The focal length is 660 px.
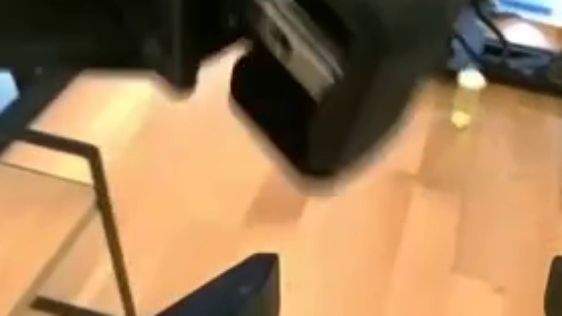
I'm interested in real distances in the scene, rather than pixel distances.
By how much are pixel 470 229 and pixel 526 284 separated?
75 mm

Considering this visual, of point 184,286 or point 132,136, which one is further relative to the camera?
point 132,136

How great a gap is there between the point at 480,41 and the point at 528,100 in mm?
105

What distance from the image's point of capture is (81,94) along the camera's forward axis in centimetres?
74.3

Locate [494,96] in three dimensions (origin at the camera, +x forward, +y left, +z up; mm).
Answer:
(780, -262, 75)

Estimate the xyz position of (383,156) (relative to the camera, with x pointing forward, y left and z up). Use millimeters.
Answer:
(680, -108, 1)

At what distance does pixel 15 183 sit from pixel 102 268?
0.545ft

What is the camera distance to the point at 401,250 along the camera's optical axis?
1.897 feet

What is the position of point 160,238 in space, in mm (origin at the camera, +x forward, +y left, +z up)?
(583, 103, -70)

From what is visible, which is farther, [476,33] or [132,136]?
[476,33]

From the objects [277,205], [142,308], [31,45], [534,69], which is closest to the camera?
[31,45]

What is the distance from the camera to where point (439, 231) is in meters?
0.598

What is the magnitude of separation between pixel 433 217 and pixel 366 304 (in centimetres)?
12.8

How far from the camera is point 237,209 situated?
0.614 meters

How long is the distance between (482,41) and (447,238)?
1.114 feet

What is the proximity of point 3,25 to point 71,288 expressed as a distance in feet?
1.451

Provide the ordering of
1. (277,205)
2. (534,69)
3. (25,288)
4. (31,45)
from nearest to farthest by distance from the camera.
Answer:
(31,45)
(25,288)
(277,205)
(534,69)

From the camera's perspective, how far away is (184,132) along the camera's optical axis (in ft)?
2.290

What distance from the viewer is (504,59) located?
2.615 ft

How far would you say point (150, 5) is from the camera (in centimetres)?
14.3

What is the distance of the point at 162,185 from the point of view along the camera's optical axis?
63.5cm

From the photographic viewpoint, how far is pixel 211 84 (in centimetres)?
77.2

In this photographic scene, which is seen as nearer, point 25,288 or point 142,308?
point 25,288
